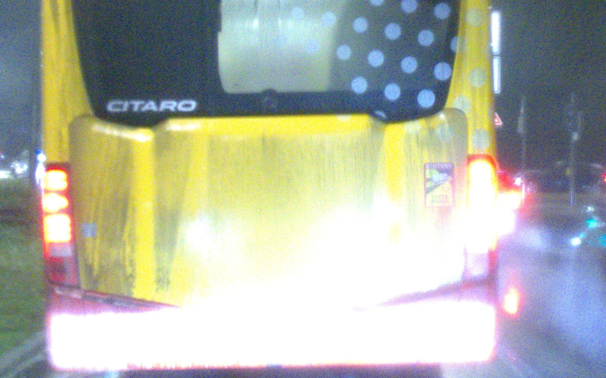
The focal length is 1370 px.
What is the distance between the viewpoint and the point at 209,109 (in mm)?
7138

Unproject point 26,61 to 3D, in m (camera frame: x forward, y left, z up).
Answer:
(7.19, 1.45, 0.66)

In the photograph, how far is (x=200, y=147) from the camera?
23.3 feet

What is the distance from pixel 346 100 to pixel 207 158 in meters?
0.78

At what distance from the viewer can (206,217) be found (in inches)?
281

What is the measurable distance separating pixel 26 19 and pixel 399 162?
2.05 m

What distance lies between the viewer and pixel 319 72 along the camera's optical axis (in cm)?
714

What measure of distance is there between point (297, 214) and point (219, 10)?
113 centimetres

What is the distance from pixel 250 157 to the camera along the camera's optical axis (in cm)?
712

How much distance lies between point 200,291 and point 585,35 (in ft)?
115

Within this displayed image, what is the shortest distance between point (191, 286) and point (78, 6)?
1563 mm

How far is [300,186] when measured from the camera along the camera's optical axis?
281 inches

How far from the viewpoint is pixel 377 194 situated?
7.13m

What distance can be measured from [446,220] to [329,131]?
2.51 ft

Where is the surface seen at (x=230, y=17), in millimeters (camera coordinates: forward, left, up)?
(7106, 379, 886)

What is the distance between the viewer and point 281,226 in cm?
713

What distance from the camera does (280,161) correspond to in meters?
7.12

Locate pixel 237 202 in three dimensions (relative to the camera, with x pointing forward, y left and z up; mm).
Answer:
(7138, 341, -73)
